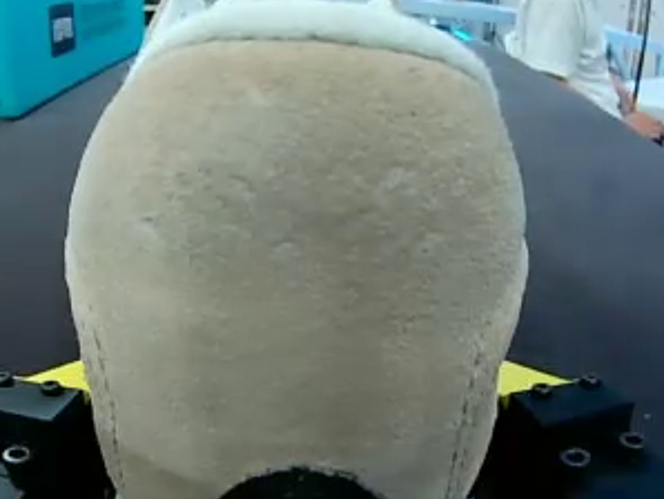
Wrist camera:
Determine whether the spot at x=41, y=74 is located at a distance greater than 30 centimeters from the camera.
Yes

Camera-to-spot at x=607, y=235 range?
25.1 centimeters

The spot at x=529, y=159 — depth?
34.1 centimeters

Say the depth of the spot at x=627, y=199.
29.2 centimeters

what's the real distance the spot at x=27, y=143 to the spot at x=627, y=199
45.8 centimeters

So how far away from us is the spot at x=36, y=143 in this picture?
31.3 centimeters

